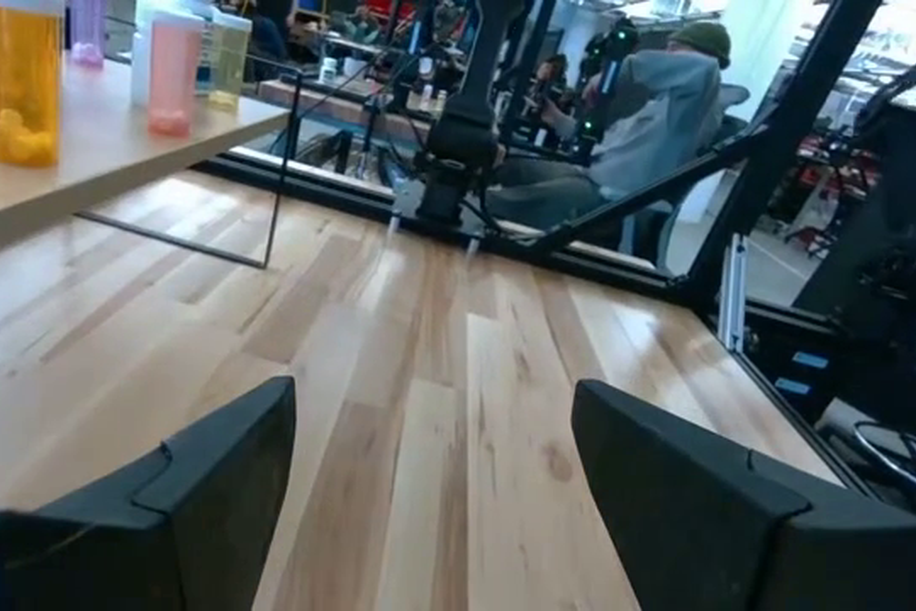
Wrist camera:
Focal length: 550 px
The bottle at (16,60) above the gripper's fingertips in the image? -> yes
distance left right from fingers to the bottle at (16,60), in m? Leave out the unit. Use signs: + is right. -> -0.164
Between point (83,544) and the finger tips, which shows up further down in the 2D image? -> point (83,544)
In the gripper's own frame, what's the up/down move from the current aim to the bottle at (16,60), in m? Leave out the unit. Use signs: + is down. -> -0.075
